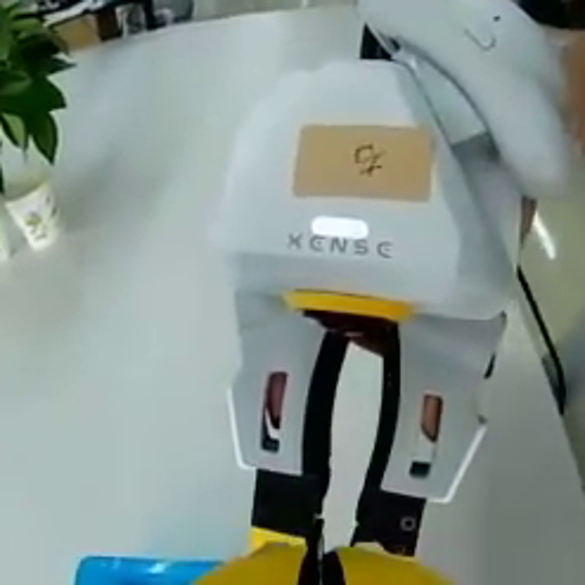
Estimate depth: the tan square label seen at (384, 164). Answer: approximately 3 in
